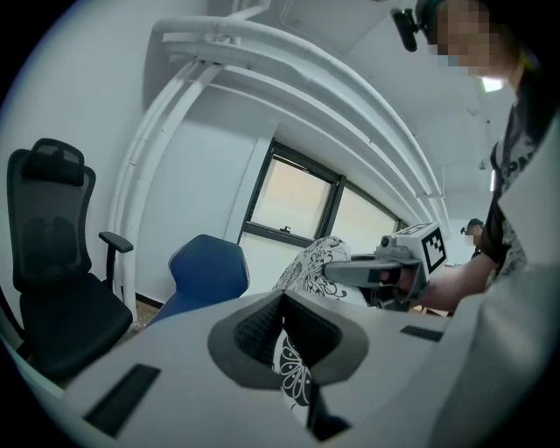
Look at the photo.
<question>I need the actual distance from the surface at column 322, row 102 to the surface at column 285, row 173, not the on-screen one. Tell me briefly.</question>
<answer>Just about 70.7 cm.</answer>
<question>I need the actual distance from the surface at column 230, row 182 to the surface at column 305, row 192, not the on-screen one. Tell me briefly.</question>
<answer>Just about 78.9 cm.</answer>
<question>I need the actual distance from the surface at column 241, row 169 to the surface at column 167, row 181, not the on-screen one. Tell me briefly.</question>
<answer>Just about 54.5 cm.</answer>
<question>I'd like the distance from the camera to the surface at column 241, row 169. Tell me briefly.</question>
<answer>Looks like 88.0 cm.</answer>
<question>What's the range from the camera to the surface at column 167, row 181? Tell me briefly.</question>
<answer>Roughly 73.8 cm from the viewpoint.</answer>
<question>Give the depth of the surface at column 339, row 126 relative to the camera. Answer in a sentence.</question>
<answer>The depth is 89.8 cm.</answer>
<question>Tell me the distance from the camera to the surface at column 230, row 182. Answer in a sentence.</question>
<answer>Its depth is about 86.8 cm.</answer>
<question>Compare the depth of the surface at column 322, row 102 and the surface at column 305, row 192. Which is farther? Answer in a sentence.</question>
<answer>That would be the surface at column 305, row 192.</answer>
